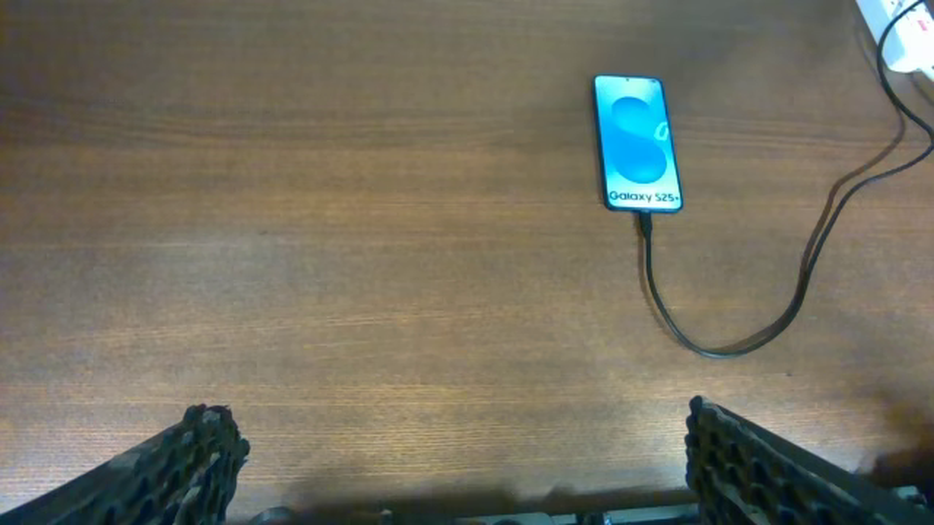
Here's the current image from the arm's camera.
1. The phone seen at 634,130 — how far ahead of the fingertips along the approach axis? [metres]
0.416 metres
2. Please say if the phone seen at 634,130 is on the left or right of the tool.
Right
